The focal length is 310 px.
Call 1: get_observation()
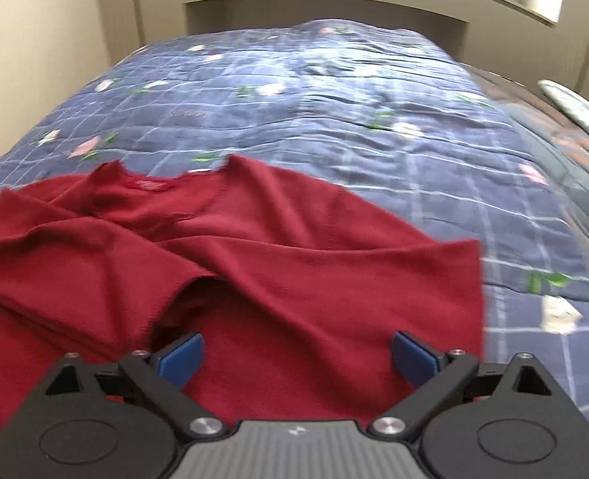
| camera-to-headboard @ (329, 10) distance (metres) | 1.42 |
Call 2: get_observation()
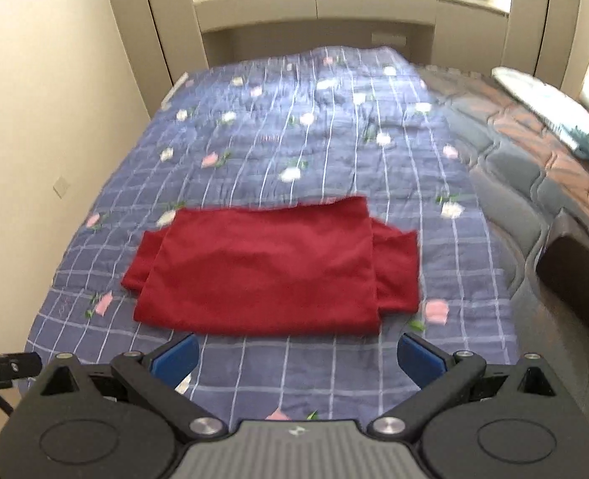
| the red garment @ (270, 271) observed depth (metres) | 0.51 |
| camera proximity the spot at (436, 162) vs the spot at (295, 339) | spot at (295, 339) |
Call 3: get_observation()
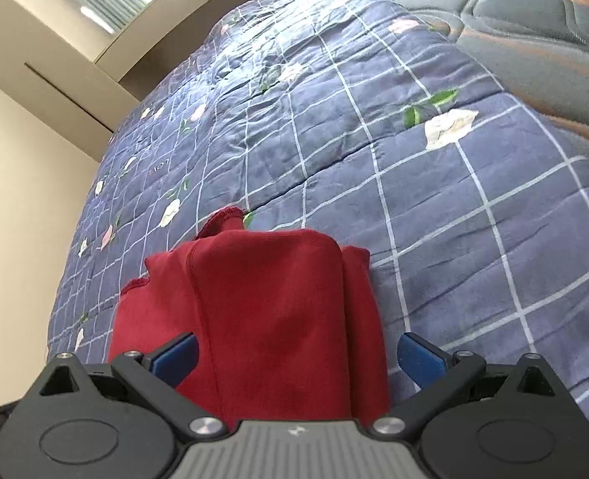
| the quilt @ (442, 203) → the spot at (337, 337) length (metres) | 0.11 |
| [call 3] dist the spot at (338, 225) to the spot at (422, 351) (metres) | 0.14 |
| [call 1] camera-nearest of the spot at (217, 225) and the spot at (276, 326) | spot at (276, 326) |
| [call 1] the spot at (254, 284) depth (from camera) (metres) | 0.18 |
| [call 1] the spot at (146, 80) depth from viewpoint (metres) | 0.56 |
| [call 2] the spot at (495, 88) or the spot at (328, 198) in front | spot at (328, 198) |
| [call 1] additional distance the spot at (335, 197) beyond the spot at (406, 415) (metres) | 0.19 |
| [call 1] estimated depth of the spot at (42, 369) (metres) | 0.15 |
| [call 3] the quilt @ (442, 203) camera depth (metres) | 0.19 |
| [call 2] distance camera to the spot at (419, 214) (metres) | 0.57 |
